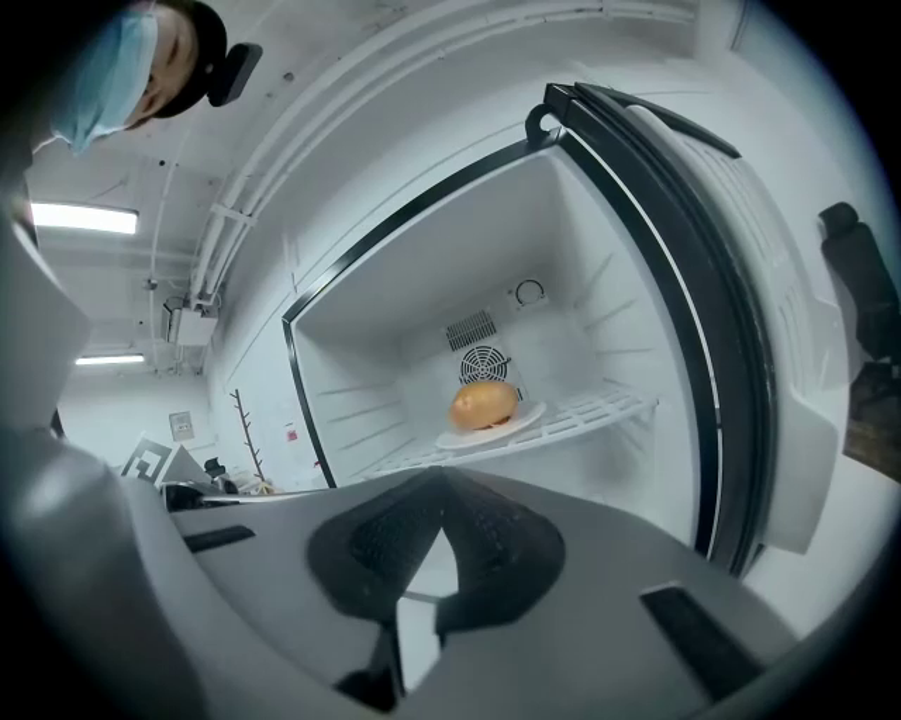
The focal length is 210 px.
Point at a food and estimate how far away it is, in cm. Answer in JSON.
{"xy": [486, 404], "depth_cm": 24.5}
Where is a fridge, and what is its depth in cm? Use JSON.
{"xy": [611, 266], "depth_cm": 14.2}
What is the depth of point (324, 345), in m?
0.30
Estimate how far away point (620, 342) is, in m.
0.18
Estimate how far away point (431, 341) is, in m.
0.40
